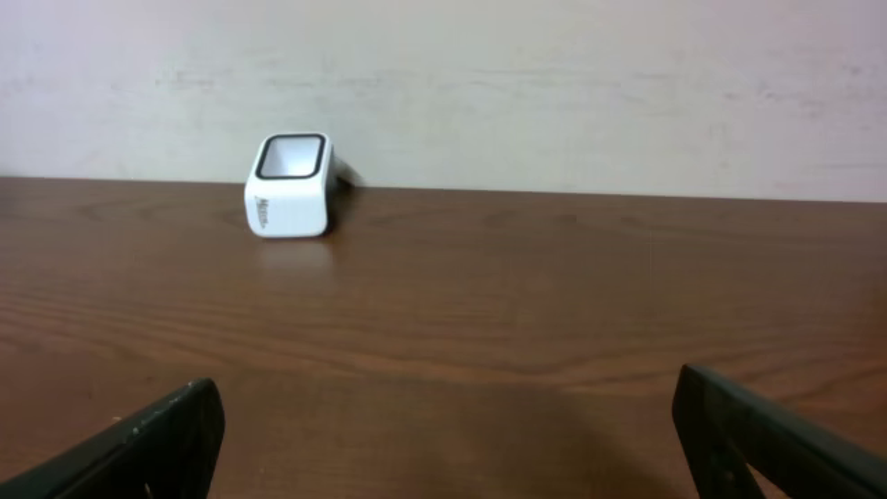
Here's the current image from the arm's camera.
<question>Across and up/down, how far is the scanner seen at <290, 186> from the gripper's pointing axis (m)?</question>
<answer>Left by 0.159 m, down by 0.065 m.</answer>
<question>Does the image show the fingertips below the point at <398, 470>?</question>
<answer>No.</answer>
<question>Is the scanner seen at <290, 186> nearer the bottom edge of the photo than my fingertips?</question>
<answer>No.</answer>
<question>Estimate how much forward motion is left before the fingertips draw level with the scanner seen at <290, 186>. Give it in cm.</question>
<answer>38.1 cm.</answer>
